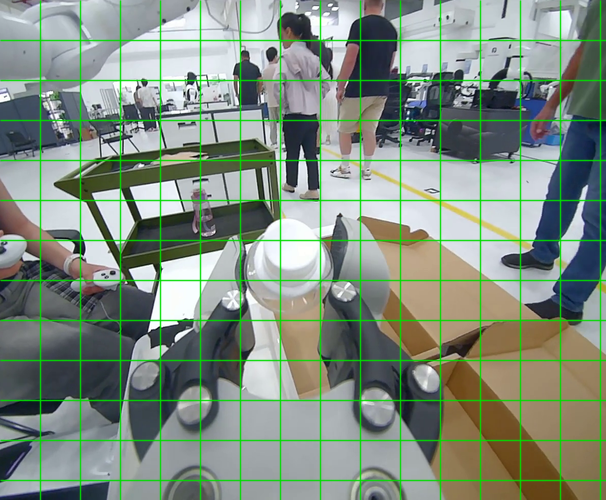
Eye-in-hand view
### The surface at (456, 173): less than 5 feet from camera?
nope

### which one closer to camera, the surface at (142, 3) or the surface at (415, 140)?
the surface at (142, 3)

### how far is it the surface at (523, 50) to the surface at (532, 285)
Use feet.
10.3 feet

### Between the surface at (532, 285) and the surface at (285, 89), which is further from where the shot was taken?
the surface at (285, 89)

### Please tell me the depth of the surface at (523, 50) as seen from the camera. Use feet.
8.3 feet

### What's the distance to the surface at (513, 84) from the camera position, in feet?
9.0 feet

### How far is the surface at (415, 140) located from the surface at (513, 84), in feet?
5.4 feet

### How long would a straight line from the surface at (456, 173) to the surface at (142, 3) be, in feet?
10.4 feet

